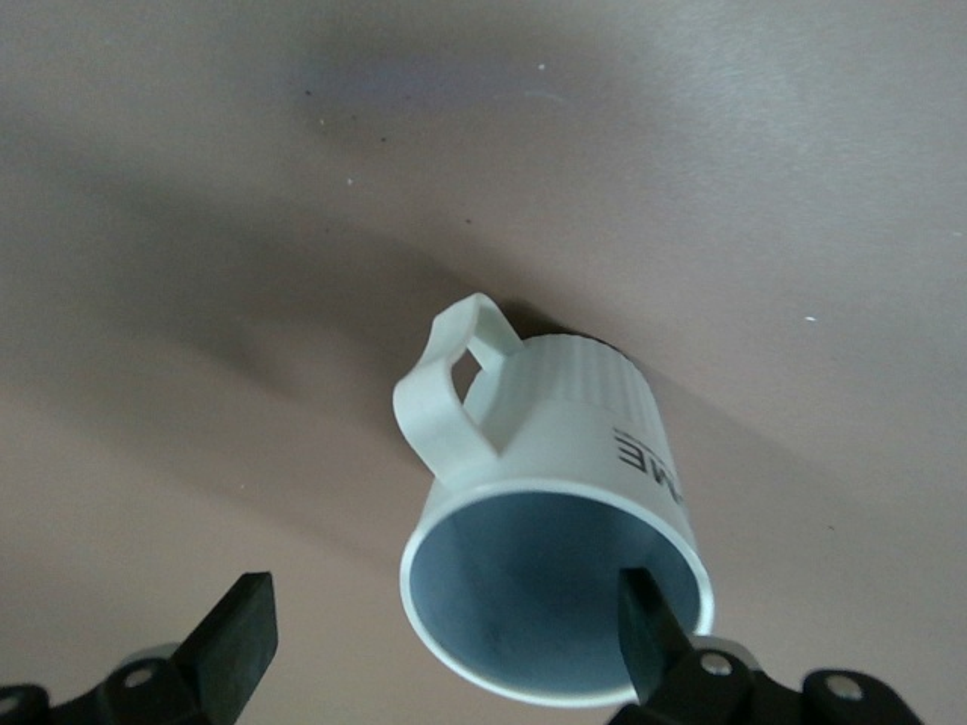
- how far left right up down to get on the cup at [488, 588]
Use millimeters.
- 11 millimetres right / 15 millimetres down
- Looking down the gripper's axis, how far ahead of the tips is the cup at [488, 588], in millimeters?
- 23 millimetres
